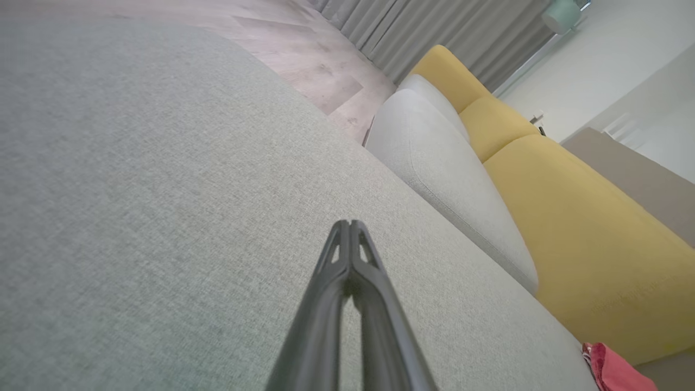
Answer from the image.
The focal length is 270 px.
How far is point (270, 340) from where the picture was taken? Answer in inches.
Roughly 5.4 in.

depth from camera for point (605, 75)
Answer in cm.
167.0 cm or so.

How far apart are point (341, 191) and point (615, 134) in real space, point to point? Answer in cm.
Close to 197.9 cm.

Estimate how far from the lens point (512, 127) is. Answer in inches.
Maybe 62.1 in.

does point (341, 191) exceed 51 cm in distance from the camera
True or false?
False.

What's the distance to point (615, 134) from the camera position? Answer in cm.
The depth is 144.1 cm.

